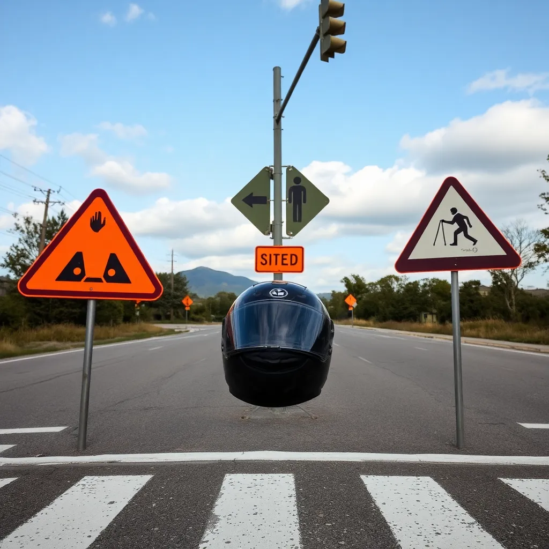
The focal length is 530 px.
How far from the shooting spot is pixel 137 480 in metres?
4.16

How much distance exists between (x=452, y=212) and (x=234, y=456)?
310cm

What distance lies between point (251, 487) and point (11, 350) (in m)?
18.1

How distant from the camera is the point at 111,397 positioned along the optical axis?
337 inches

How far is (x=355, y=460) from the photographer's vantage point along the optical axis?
4711 millimetres

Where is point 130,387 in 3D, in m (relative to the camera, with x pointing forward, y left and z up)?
(9.66, 2.64, -2.08)

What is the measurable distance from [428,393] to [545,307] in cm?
3471

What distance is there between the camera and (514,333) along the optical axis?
28.2 meters

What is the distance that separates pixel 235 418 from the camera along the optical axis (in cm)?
660

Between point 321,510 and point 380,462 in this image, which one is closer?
point 321,510

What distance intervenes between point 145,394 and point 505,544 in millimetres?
6798

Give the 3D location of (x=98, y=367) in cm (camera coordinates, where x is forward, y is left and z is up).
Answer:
(1361, 456, -241)

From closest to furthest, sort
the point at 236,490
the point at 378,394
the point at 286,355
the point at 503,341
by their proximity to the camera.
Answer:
the point at 286,355 < the point at 236,490 < the point at 378,394 < the point at 503,341

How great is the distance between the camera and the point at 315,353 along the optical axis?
10.9ft

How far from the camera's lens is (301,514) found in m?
3.45

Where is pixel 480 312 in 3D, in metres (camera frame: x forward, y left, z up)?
(58.22, -22.75, -4.18)

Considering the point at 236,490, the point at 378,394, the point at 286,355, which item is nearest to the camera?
the point at 286,355

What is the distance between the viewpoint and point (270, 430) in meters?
5.97

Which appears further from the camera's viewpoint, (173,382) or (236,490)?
(173,382)

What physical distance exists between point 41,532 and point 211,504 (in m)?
1.07

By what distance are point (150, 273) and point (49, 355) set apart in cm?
1530

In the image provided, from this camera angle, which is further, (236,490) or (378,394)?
(378,394)

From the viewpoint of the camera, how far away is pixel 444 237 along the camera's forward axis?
5.08 metres
